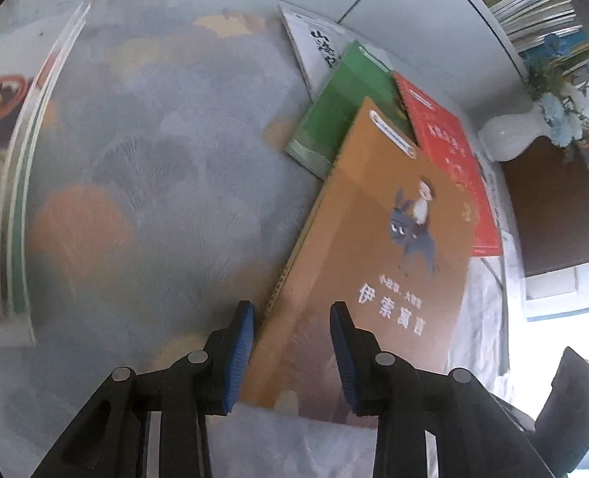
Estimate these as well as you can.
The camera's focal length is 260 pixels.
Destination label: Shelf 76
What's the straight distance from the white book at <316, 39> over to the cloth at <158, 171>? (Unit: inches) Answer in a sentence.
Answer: Going straight from the white book at <316, 39> to the cloth at <158, 171> covers 8.7 inches.
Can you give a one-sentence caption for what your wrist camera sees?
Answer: Dark gripper fingers reach over several books lying on a patterned grey surface, with a white vase in the corner.
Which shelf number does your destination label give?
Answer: Shelf 76
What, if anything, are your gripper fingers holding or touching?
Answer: Nothing clearly held; they're at a brown book
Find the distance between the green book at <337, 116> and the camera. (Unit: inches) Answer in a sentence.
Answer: In this image, the depth of the green book at <337, 116> is roughly 7.2 inches.
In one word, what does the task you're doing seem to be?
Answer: Tidying
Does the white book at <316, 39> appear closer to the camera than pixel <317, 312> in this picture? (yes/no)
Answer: No
